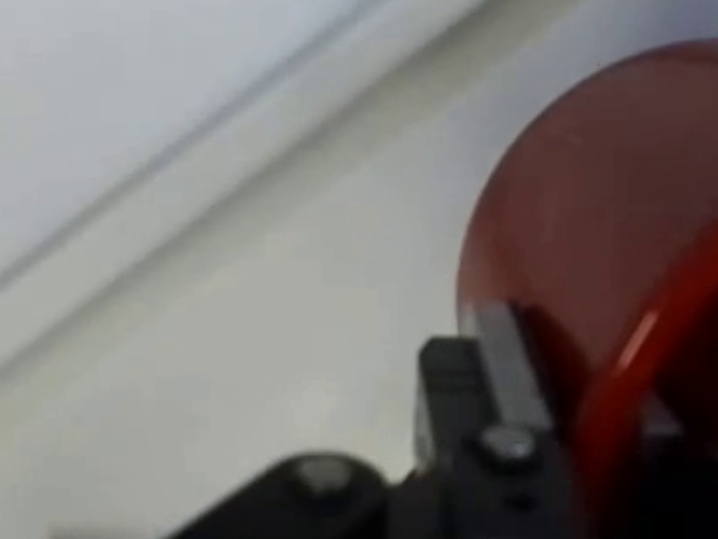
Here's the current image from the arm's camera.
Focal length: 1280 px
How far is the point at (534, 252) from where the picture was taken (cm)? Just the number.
16.6
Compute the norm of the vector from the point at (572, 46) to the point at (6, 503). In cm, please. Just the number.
15.6
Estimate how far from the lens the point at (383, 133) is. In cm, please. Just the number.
27.0
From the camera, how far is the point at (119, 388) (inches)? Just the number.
10.6
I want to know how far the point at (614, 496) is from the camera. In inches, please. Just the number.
5.4
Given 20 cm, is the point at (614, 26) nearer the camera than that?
No.
